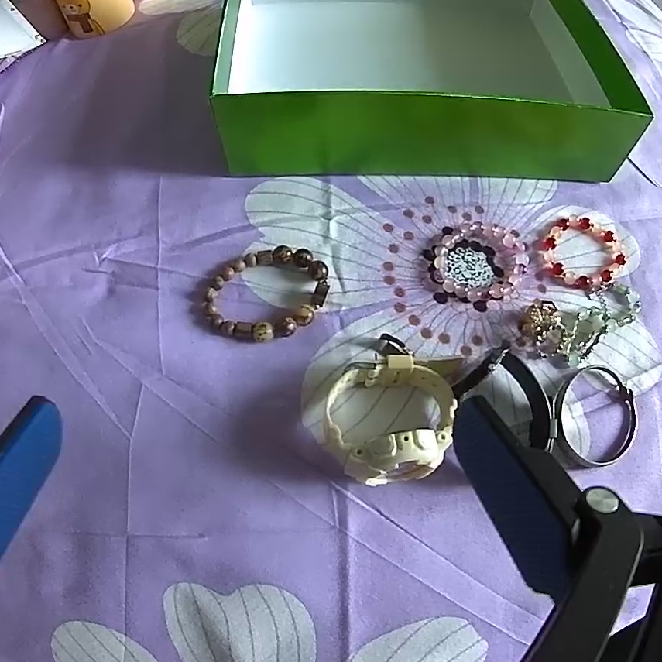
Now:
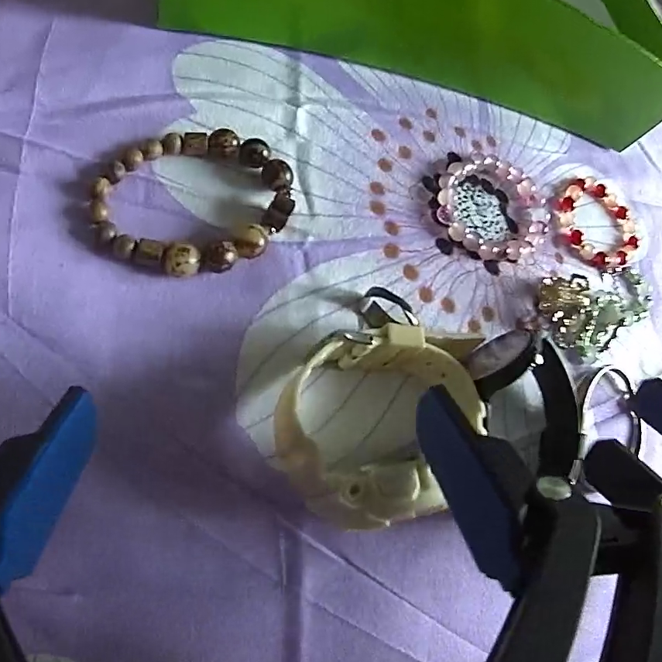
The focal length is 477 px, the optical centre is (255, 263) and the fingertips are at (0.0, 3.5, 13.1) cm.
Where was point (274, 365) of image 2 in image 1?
[323, 389]
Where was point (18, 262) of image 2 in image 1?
[165, 343]
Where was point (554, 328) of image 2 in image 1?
[535, 343]
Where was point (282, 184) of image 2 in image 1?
[321, 276]
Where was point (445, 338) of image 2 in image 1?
[430, 360]
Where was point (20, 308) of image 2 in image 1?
[169, 369]
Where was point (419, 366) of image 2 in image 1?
[418, 381]
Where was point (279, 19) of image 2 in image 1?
[309, 159]
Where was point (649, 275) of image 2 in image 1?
[641, 283]
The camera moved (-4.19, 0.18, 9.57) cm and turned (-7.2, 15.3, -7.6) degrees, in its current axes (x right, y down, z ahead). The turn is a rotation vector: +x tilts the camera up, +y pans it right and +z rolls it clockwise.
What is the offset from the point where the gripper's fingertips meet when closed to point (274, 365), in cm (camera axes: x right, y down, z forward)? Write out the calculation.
In image 1: (323, 389)
Lens distortion: small
Without the rotation = (323, 389) rotated by (7.2, -15.3, 7.6) degrees = (182, 326)
Shift in x = 182 - 274 = -92 px
Pixels from centre = 182 - 255 = -73 px
Depth = (focal length * move right - pixels from centre * move ahead) / shift = (477 * (-4.19) - (-73) * 9.57) / (-92) = (-1998.63 - (-698.61)) / (-92) = -1300.02 / (-92) = 14.1 cm
Right of the camera = (x - centre x) * depth / focal length = (274 - 255) * 14.1 / 477 = 0.6 cm
Down from the camera = (y - centre y) * depth / focal length = (365 - 263) * 14.1 / 477 = 3.0 cm
From the fingertips = (right, down, depth) - fingertips = (0.6, 3.0, 14.1) - (0.0, 3.5, 13.1) = (0.6, -0.5, 1.0) cm
Between the fingers? maybe
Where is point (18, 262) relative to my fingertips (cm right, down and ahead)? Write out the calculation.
In image 1: (165, 343)
Lens distortion: too large to triangulate
Depth ~ 14.2 cm
Right of the camera ~ -7.7 cm
Down from the camera ~ 0.0 cm
From the fingertips = (right, down, depth) - fingertips = (-7.7, 0.0, 14.2) - (0.0, 3.5, 13.1) = (-7.7, -3.5, 1.1) cm
Between the fingers? no
